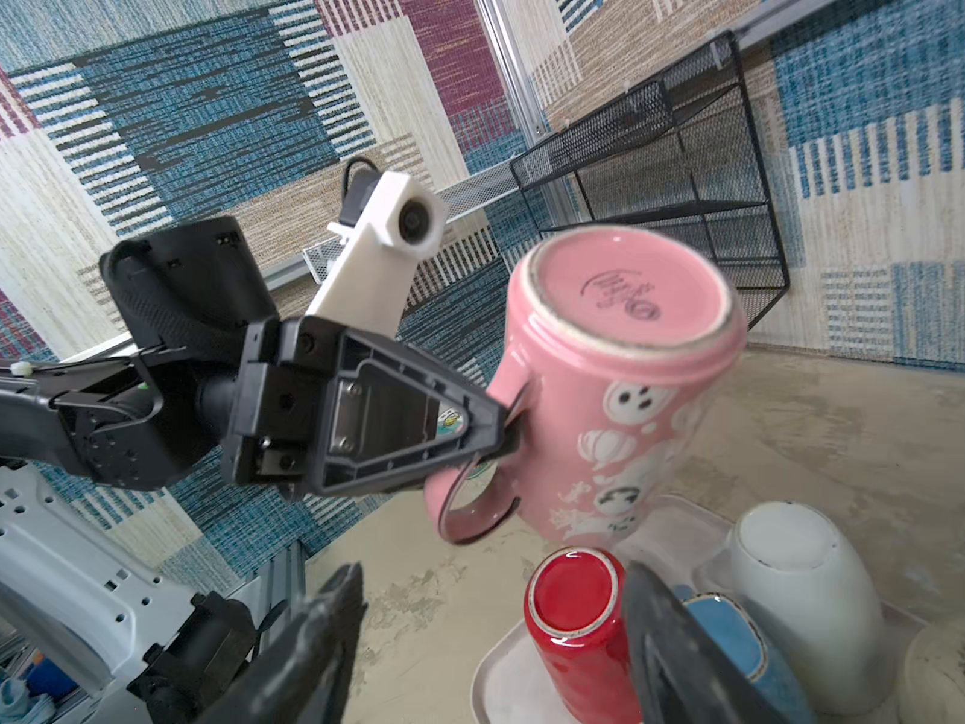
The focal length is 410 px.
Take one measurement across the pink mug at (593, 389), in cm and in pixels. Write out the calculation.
Real size ≈ 13.2 cm
Endpoints: (536, 530), (658, 235)
Apparent size = sqrt((658 - 536)^2 + (530 - 235)^2) = 319 px
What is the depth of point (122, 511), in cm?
61.4
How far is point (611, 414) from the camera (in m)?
0.14
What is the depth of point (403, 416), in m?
0.18
